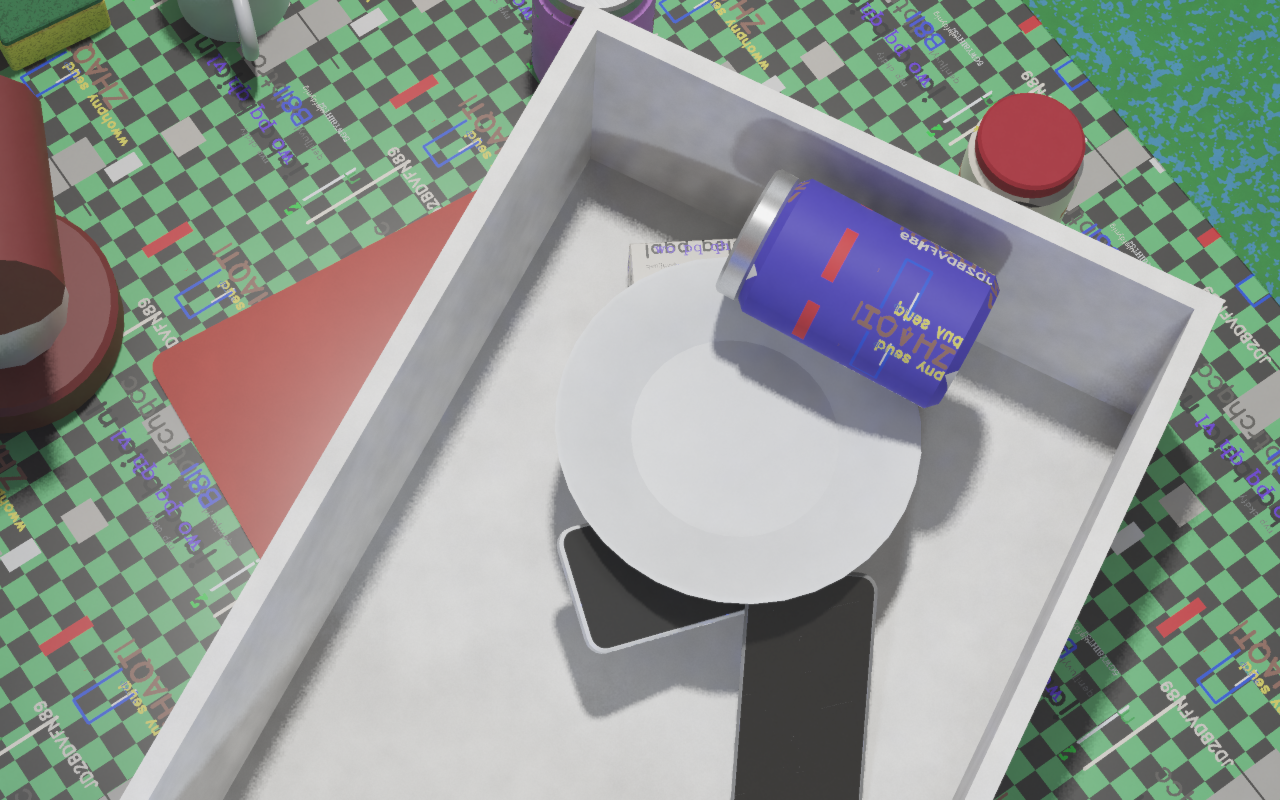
1. What is the direct line distance between the plate at x=728, y=445 and point x=1211, y=460, in metres? Tell me briefly.
About 0.3 meters apart.
2. how far away is the jar at x=858, y=287 from the camera in this shot
Answer in metres. Tell me briefly.
The camera is 1.5 meters from the jar at x=858, y=287.
3. What's the z-distance of the plate at x=728, y=445 from the camera, in metres? Tell me briefly.
Roughly 1.6 meters from the viewpoint.
4. Checking: how far is point x=626, y=716 from my camera right now, in metres? Tell me briefly.
It's about 1.6 meters away.
